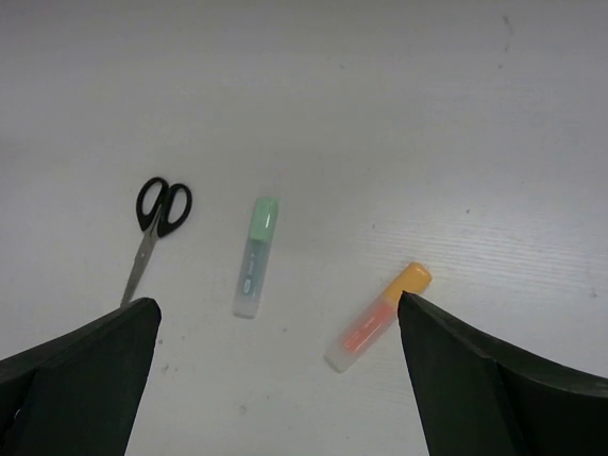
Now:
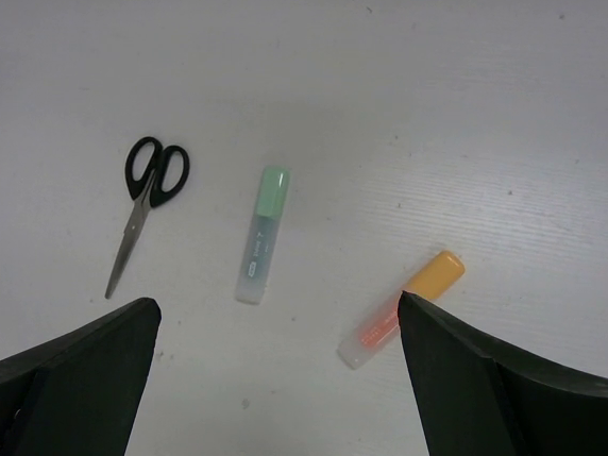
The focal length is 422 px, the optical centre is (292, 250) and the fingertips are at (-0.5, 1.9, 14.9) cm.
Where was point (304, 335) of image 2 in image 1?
[294, 343]
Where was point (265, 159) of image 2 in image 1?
[258, 193]
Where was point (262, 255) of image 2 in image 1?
[255, 274]
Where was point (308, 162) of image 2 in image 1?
[295, 192]
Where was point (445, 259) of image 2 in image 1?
[414, 271]
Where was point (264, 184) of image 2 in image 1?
[256, 212]
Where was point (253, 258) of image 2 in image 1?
[247, 276]
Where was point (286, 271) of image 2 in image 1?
[277, 287]
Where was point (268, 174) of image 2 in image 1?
[259, 204]
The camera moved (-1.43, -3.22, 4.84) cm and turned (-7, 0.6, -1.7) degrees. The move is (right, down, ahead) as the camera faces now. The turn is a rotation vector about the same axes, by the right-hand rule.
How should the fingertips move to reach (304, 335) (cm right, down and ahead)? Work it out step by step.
In image 1: (294, 343)
Lens distortion: small
Corrected for the turn = (294, 343) rotated by (7, -0.6, 1.7) degrees = (288, 290)
Disparity in y = 290 - 335 = -45 px
Pixels from centre = 290 - 250 = 40 px
Depth = (focal length × move down - pixels from centre × move ahead) / disparity = (422 × (-3.22) - 40 × 4.84) / (-45) = (-1358.84 - 193.6) / (-45) = -1552.44 / (-45) = 34.5 cm
Right of the camera = (x - centre x) × depth / focal length = (304 - 292) × 34.5 / 422 = 1.0 cm
Down from the camera = (y - centre y) × depth / focal length = (335 - 250) × 34.5 / 422 = 6.9 cm
From the fingertips = (right, down, depth) - fingertips = (1.0, 6.9, 34.5) - (-0.5, 1.9, 14.9) = (1.5, 5.0, 19.6) cm
Between the fingers? no
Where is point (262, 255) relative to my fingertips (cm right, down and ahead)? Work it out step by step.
In image 1: (255, 274)
Lens distortion: small
Corrected for the turn = (255, 274) rotated by (7, -0.6, 1.7) degrees = (251, 221)
Disparity in y = 221 - 255 = -34 px
Pixels from centre = 221 - 250 = -29 px
Depth = (focal length × move down - pixels from centre × move ahead) / disparity = (422 × (-3.22) - (-29) × 4.84) / (-34) = (-1358.84 - (-140.36)) / (-34) = -1218.48 / (-34) = 35.8 cm
Right of the camera = (x - centre x) × depth / focal length = (262 - 292) × 35.8 / 422 = -2.5 cm
Down from the camera = (y - centre y) × depth / focal length = (255 - 250) × 35.8 / 422 = 0.4 cm
From the fingertips = (right, down, depth) - fingertips = (-2.5, 0.4, 35.8) - (-0.5, 1.9, 14.9) = (-2.0, -1.5, 20.9) cm
Between the fingers? no
